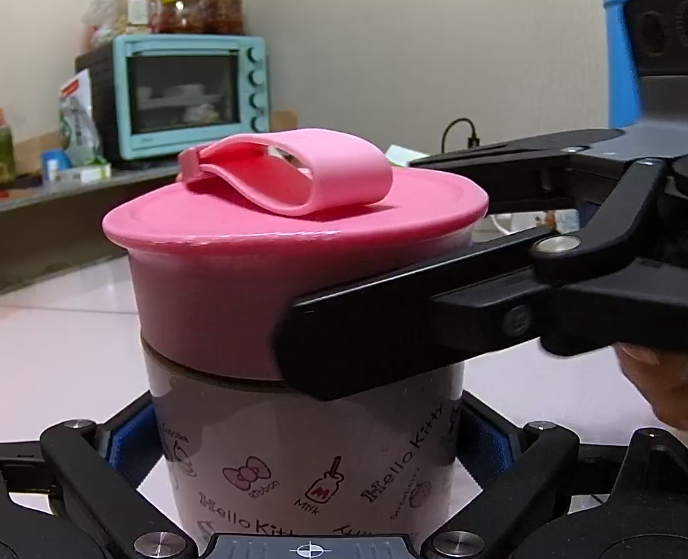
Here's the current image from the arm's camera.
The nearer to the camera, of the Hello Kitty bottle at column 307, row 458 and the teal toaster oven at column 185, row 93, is the Hello Kitty bottle.
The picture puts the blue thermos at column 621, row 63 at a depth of 41 cm.
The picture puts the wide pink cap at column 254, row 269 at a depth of 8 cm.
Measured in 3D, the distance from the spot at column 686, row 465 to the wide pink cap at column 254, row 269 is 9 cm.
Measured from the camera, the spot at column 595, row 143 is 15 cm away.
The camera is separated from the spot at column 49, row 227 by 110 cm.
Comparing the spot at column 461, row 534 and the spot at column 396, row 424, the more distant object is the spot at column 396, row 424.
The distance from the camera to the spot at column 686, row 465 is 8 cm.
